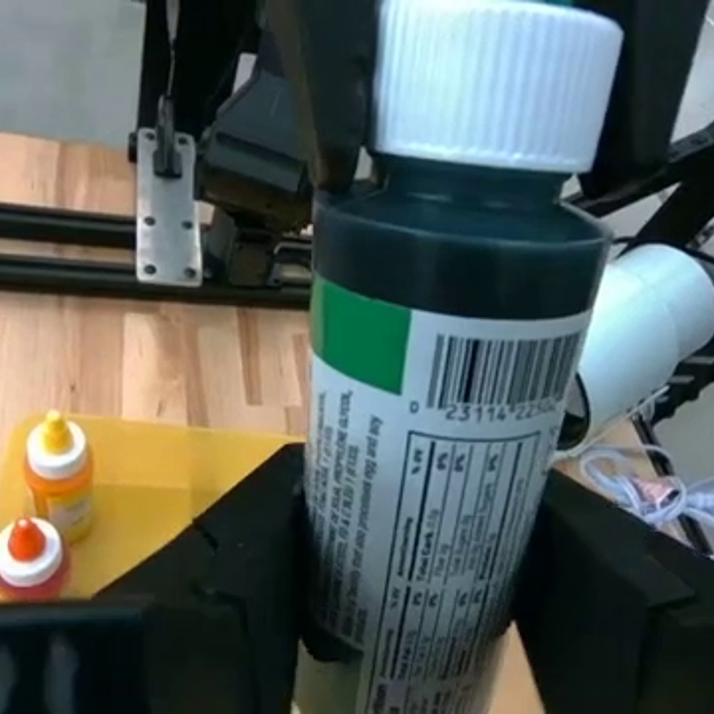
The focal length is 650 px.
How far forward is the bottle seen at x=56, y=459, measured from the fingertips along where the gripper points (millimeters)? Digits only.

181

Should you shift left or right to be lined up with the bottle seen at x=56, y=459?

left

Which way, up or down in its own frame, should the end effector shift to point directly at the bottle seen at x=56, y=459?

down

